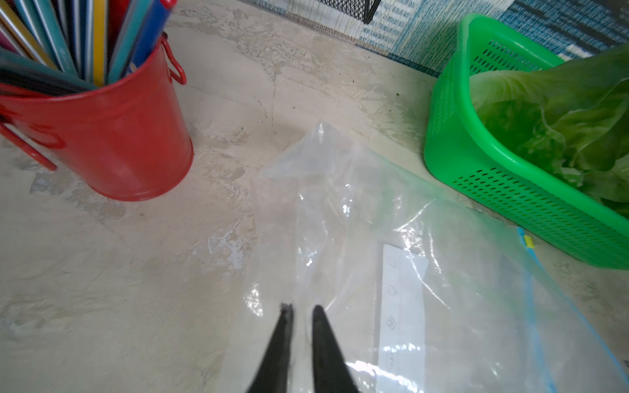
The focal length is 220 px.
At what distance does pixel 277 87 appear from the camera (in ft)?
0.934

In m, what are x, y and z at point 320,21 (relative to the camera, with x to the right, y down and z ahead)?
(0.027, -0.268, 0.371)

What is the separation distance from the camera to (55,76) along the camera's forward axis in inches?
4.06

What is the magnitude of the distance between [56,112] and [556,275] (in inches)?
19.93

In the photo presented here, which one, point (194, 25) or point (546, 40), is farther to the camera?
point (546, 40)

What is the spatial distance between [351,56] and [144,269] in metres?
0.377

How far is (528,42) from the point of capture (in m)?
0.322

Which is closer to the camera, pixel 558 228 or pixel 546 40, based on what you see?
pixel 558 228

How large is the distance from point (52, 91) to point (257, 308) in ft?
0.584

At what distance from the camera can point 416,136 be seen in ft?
1.060

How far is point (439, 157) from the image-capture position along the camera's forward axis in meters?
0.274

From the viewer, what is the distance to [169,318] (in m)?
0.166

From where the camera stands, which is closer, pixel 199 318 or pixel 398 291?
pixel 199 318

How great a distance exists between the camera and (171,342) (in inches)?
6.34

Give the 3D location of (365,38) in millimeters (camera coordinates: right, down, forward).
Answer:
(109, -255, 392)

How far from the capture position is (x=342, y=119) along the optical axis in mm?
294

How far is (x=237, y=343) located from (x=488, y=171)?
29.4 cm

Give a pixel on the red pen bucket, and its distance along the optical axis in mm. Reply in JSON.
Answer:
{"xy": [119, 135], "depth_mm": 125}
